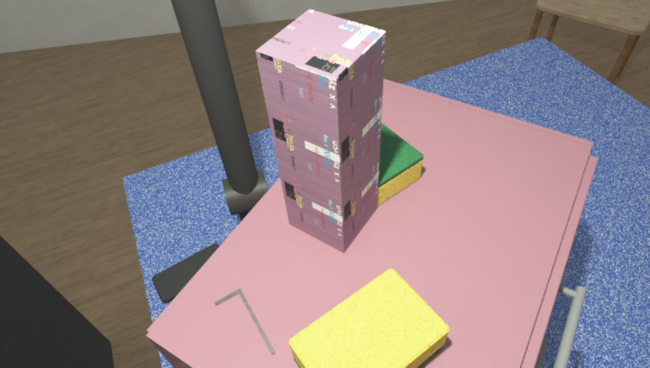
Okay, the phone at 181,274 versus the sponge at 373,330: which one's closer to the camera?
=> the sponge
Ranking the hex key at 252,316 and the box at 326,122 by distance from the camera, which comes out farther?
=> the hex key
Please tell me the depth of the point at 385,162 as seen from the camera. Report lengths in cm.
=> 49.2 centimetres
Find the depth of the point at 407,363. Report lengths in cm.
=> 35.2 centimetres
How far does the point at 198,265 lie from the point of view of this shot? Report lengths in cm.
=> 92.0 centimetres
What distance separates the point at 304,38 from the camera? Report lengths in cm.
=> 33.7 centimetres
Seen from the camera, which is farther off, the point at 447,241 or the point at 205,258?
=> the point at 205,258
In the actual world, the phone at 181,274 is how far from the box at 326,122? Report lengths in cm.
=> 67.7 centimetres
